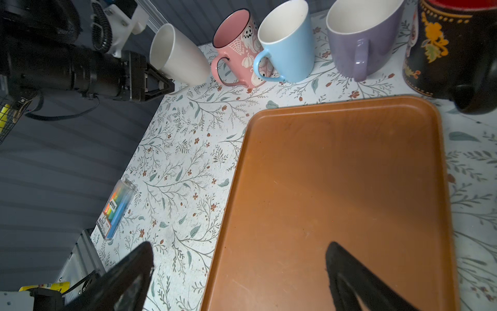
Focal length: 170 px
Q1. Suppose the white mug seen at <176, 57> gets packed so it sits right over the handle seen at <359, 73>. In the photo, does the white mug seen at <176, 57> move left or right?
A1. right

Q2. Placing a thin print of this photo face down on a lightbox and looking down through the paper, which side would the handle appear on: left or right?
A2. left

